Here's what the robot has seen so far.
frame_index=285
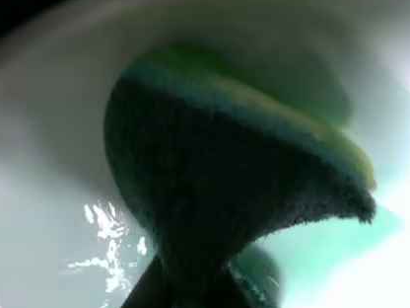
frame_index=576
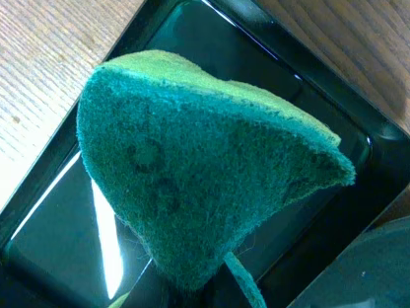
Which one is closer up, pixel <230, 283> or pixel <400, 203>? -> Of pixel <230, 283> and pixel <400, 203>, the shallower in depth is pixel <230, 283>.
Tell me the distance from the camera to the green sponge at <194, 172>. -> The green sponge at <194, 172> is at a depth of 0.069 m.
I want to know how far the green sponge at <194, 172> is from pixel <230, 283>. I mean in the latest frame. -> The 3D distance between the green sponge at <194, 172> and pixel <230, 283> comes to 0.026 m.
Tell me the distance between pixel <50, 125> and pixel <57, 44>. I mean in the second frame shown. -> The distance separating pixel <50, 125> and pixel <57, 44> is roughly 0.056 m.
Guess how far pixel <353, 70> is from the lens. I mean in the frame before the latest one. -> As far as I can tell, pixel <353, 70> is 0.092 m from the camera.
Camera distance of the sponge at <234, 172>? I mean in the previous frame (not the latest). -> The sponge at <234, 172> appears at a camera distance of 0.079 m.
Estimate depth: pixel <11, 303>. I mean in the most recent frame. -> The estimated depth of pixel <11, 303> from the camera is 0.231 m.
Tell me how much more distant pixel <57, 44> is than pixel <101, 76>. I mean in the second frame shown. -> Pixel <57, 44> sits deeper in the scene than pixel <101, 76>, by 0.144 m.
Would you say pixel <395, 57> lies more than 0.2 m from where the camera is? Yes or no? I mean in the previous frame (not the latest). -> No.
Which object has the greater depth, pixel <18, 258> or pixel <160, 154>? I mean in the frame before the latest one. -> For pixel <18, 258> versus pixel <160, 154>, the deeper object is pixel <18, 258>.
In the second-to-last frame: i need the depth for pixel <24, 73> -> In camera coordinates, pixel <24, 73> has a depth of 0.080 m.
